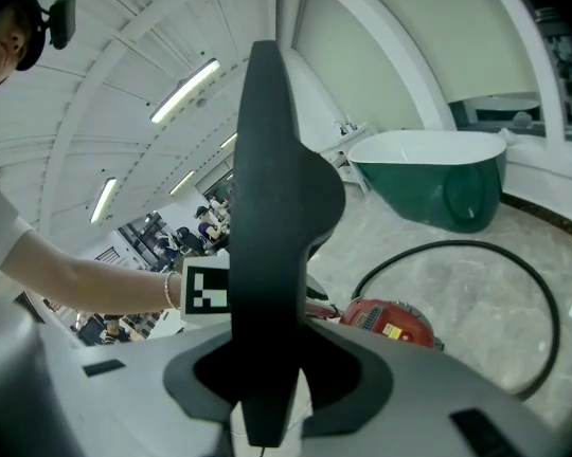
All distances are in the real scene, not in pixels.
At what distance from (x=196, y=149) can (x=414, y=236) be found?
17.188 ft

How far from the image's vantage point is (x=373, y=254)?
3.783 feet

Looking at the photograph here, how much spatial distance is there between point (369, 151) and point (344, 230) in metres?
0.840

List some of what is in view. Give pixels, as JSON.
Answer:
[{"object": "nozzle", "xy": [318, 310]}]

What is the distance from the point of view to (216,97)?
260.4 centimetres

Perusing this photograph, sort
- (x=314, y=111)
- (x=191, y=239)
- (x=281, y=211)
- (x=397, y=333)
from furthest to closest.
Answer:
(x=314, y=111), (x=191, y=239), (x=397, y=333), (x=281, y=211)

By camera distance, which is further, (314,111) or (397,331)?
(314,111)

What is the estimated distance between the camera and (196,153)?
4.270 meters

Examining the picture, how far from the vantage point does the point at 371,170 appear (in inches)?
45.45

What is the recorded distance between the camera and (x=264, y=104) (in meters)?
0.068

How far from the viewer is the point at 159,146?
2.632m

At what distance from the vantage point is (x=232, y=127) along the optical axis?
14.125 feet

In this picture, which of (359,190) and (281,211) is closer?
(281,211)

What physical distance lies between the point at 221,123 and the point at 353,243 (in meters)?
4.484

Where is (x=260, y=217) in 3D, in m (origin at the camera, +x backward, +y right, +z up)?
(-0.064, -0.010, 0.005)

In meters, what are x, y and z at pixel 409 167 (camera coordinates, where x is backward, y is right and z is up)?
(-0.822, 0.758, 0.384)

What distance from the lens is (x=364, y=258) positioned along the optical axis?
117.0 cm

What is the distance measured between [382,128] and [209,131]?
407.5 centimetres
